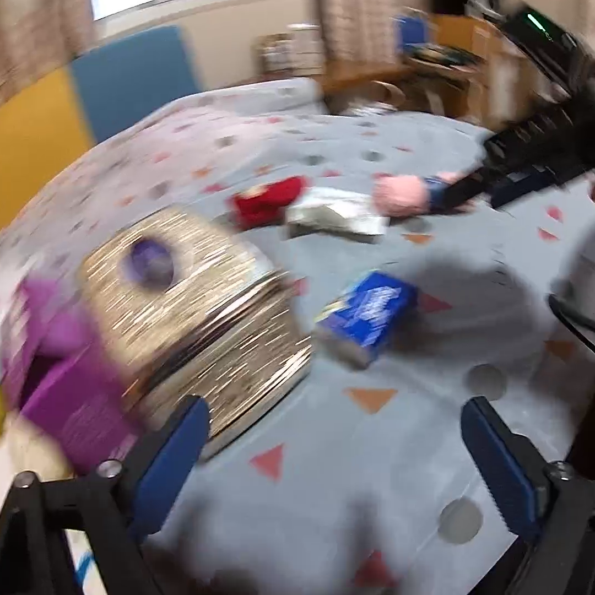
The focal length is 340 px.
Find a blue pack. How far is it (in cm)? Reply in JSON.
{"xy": [357, 324], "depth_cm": 25.1}
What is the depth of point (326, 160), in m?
0.511
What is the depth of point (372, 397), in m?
0.236
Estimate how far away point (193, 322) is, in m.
0.167
